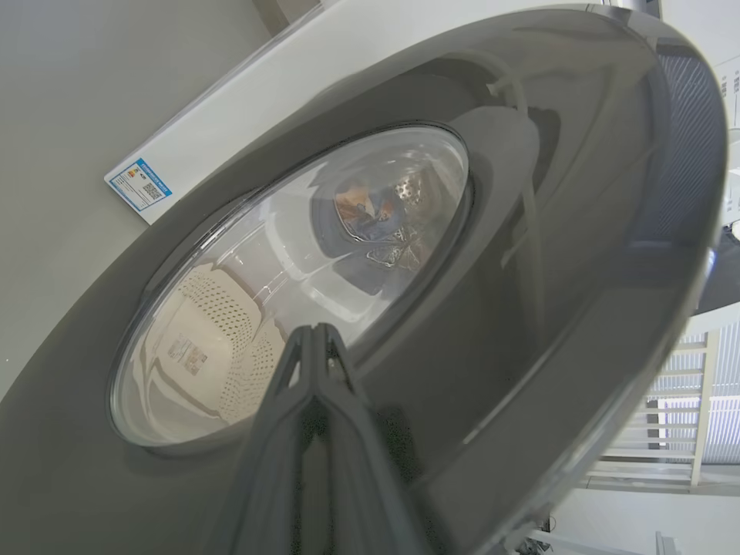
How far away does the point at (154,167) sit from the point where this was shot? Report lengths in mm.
536
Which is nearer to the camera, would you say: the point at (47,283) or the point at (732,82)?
point at (732,82)
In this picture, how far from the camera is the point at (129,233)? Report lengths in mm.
590
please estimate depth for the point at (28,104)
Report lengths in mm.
478
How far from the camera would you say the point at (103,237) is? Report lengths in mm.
553
